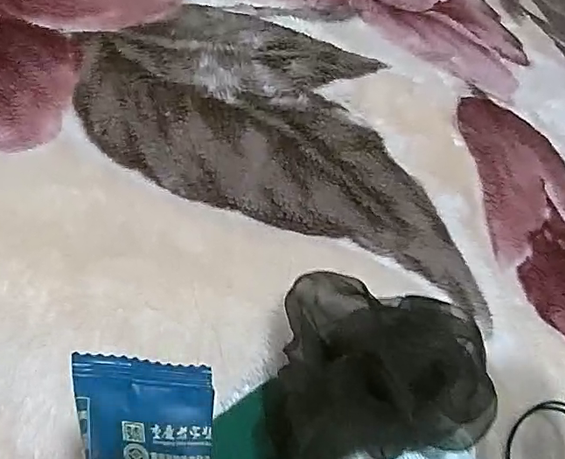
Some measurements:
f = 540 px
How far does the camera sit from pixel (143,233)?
10.6in
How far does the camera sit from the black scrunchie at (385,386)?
7.2in
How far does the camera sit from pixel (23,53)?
14.0in
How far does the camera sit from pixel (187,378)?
4.7in
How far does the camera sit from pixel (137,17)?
15.6in
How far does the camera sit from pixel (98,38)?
14.8in
